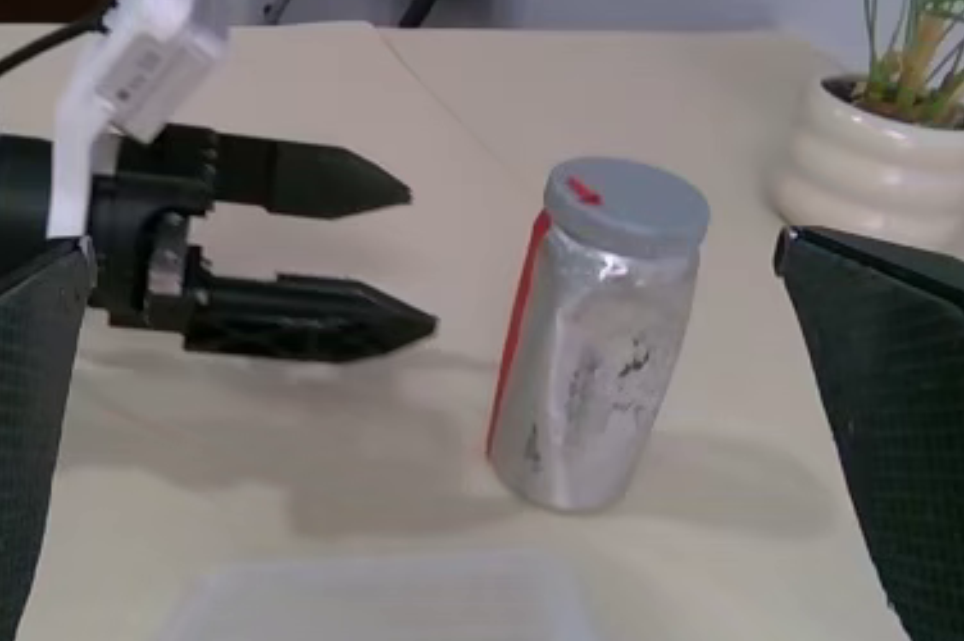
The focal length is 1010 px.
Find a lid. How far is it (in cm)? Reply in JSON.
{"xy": [626, 206], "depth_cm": 30.0}
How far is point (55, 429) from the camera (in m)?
0.089
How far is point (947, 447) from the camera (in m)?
0.074
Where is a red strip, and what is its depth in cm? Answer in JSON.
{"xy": [542, 224], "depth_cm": 31.1}
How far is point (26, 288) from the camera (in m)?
0.083
